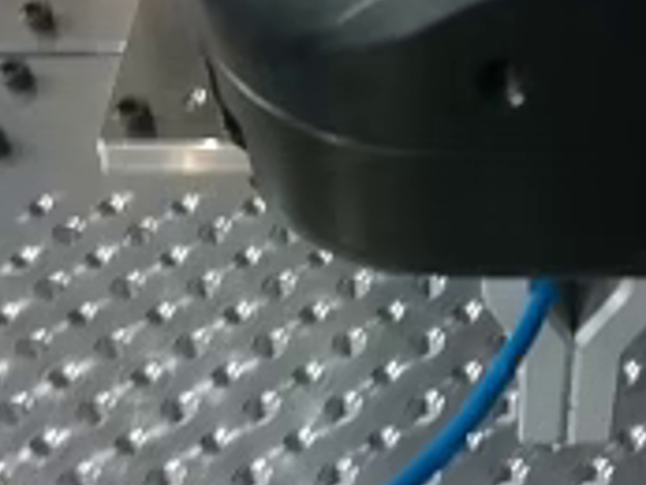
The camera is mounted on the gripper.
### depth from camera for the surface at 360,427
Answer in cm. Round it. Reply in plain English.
The surface at 360,427 lies at roughly 27 cm from the camera.

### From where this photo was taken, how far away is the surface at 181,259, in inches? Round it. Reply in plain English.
Relative to the camera, the surface at 181,259 sits at a depth of 13 in.

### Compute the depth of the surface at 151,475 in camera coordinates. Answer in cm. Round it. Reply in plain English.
Looking through the camera, the surface at 151,475 is about 27 cm away.

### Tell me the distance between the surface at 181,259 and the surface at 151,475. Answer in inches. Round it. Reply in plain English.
Measured in 3D, the distance from the surface at 181,259 to the surface at 151,475 is 3 in.

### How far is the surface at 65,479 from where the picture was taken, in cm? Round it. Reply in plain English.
In camera coordinates, the surface at 65,479 has a depth of 27 cm.

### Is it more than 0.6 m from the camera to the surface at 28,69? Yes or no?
no

